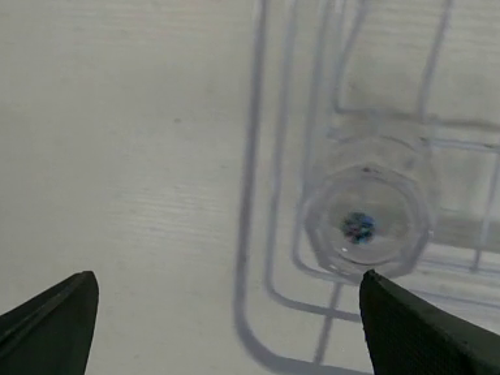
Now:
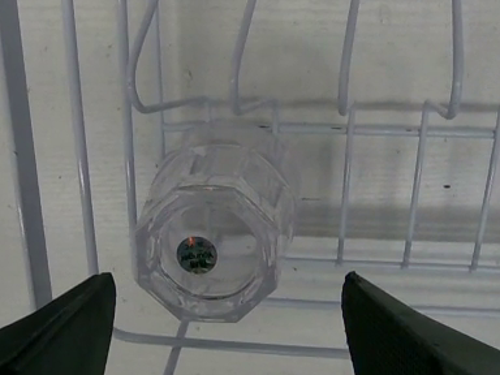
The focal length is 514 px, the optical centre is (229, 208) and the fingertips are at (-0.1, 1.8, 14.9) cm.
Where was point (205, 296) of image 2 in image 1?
[357, 262]
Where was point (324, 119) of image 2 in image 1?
[478, 138]
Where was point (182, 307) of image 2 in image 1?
[337, 269]
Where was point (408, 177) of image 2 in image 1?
out of view
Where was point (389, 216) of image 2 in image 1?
out of view
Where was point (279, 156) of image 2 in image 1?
[430, 167]
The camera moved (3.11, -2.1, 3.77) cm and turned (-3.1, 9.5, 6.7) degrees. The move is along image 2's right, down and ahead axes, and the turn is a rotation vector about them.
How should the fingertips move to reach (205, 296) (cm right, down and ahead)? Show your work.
Match in image 1: (357, 262)
Lens distortion: small
With the camera's turn undone = (357, 262) rotated by (3.1, -9.5, -6.7) degrees = (273, 223)
Disparity in y = 223 − 296 = -73 px
Pixels from centre = 223 − 208 = 15 px
Depth = (focal length × move down − pixels from centre × move ahead) / disparity = (514 × (-2.1) − 15 × 3.77) / (-73) = (-1079.4 − 56.55) / (-73) = -1135.95 / (-73) = 15.6 cm
Right of the camera = (x − centre x) × depth / focal length = (205 − 229) × 15.6 / 514 = -0.7 cm
Down from the camera = (y − centre y) × depth / focal length = (296 − 208) × 15.6 / 514 = 2.7 cm
From the fingertips = (right, down, depth) − fingertips = (-0.7, 2.7, 15.6) − (-0.1, 1.8, 14.9) = (-0.6, 0.9, 0.7) cm
Between the fingers? maybe
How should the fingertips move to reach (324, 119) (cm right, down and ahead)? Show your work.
Match in image 1: (478, 138)
Lens distortion: small
With the camera's turn undone = (478, 138) rotated by (3.1, -9.5, -6.7) degrees = (371, 92)
Disparity in x = 371 − 324 = 47 px
Pixels from centre = 371 − 229 = 142 px
Depth = (focal length × move right − pixels from centre × move ahead) / disparity = (514 × 3.11 − 142 × 3.77) / 47 = (1598.54 − 535.34) / 47 = 1063.2 / 47 = 22.6 cm
Right of the camera = (x − centre x) × depth / focal length = (324 − 229) × 22.6 / 514 = 4.2 cm
Down from the camera = (y − centre y) × depth / focal length = (119 − 208) × 22.6 / 514 = -3.9 cm
From the fingertips = (right, down, depth) − fingertips = (4.2, -3.9, 22.6) − (-0.1, 1.8, 14.9) = (4.3, -5.7, 7.7) cm
Between the fingers? no
